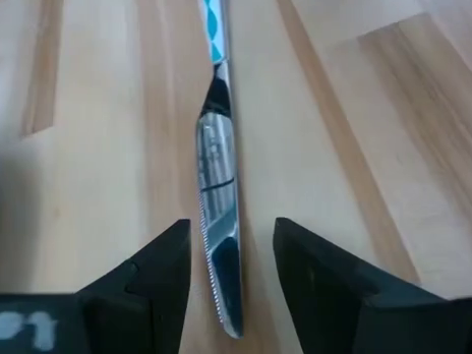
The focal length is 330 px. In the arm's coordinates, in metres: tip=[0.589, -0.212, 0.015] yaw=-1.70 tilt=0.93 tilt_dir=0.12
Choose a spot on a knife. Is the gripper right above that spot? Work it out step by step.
Knife: at (216, 183)
Spot straight below the gripper: (240, 239)
Gap right in the image ≈ -0.007 m
Gap up in the image ≈ 0.022 m
Image right, in the arm's axes = (cos(yaw), sin(yaw)) = (cos(-1.70), sin(-1.70)) = (-0.129, -0.992)
Image up, in the arm's axes = (-sin(yaw), cos(yaw)) = (0.992, -0.129)
Move = gap right × image right + gap up × image up = -0.007 × (-0.129, -0.992) + 0.022 × (0.992, -0.129) = (0.023, 0.004) m
New position = tip + move = (0.589, -0.212) + (0.023, 0.004) = (0.612, -0.208) m
Length of the move = √(0.023² + 0.004²) = 0.023 m
Lined up (within 0.02 m)? 0.023 ≥ 0.02, so no
